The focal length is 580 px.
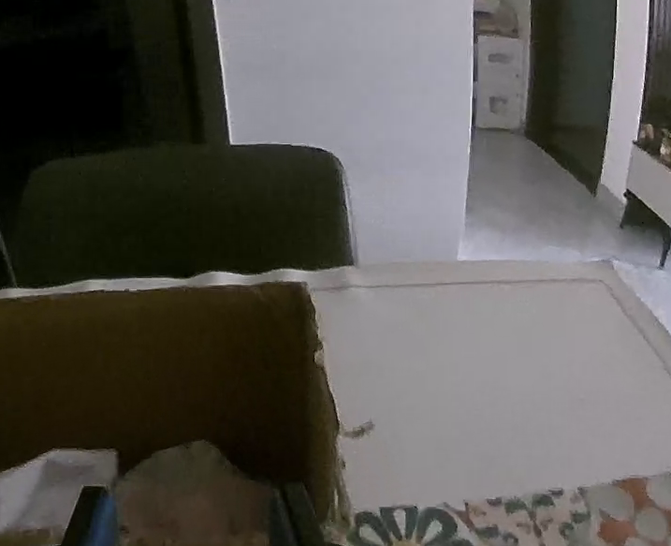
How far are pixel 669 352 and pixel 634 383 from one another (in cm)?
7.5

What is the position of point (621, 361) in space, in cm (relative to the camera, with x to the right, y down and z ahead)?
(26.9, 7.0, 48.4)

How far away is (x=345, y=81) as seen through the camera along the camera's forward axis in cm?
131.3

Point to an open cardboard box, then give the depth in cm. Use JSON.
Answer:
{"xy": [89, 361], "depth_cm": 29.2}

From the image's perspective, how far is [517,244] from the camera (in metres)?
2.253

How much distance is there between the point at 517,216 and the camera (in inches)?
97.73

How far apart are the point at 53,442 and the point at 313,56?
1.138m

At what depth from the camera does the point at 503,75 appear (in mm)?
3315

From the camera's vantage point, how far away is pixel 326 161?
0.603 meters

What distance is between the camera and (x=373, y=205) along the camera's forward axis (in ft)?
4.872

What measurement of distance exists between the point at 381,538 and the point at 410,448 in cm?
7.9

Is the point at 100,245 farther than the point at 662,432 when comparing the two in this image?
Yes

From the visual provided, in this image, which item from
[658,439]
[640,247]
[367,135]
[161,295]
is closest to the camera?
[161,295]

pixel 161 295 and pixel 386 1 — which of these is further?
pixel 386 1

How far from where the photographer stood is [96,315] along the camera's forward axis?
0.279m

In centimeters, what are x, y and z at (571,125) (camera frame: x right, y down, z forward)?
(136.3, -84.1, 301.5)

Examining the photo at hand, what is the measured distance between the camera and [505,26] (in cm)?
333.4

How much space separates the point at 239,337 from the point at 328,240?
1.060ft
